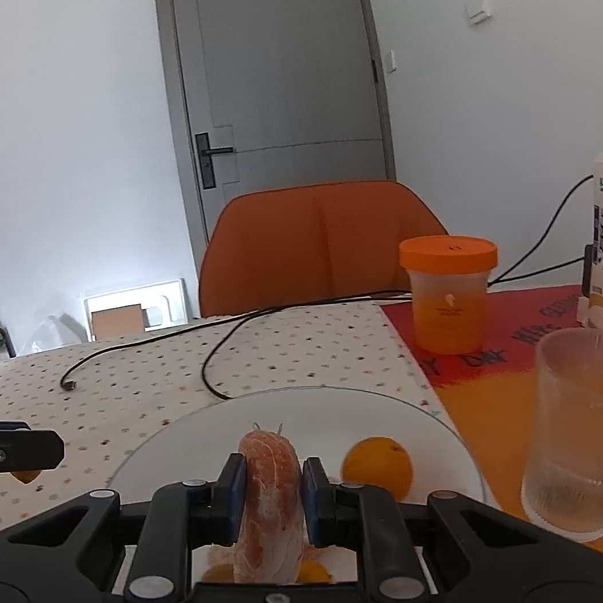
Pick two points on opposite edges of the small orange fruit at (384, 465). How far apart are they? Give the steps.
Real size ≈ 3.9 cm
Edge pixels: (347, 452), (413, 476)
Size in pixels = √((413 - 347)² + (476 - 452)²) = 70 px
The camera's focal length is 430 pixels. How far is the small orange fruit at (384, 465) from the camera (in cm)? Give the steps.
Depth = focal length · real size / size in pixels = 430 · 3.9 / 70 = 24.0 cm
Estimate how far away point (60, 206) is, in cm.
160.3
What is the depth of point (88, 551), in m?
0.07
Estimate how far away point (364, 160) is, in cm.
162.1
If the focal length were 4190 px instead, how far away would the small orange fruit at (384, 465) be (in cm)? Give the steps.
Depth = focal length · real size / size in pixels = 4190 · 3.9 / 70 = 233.4 cm
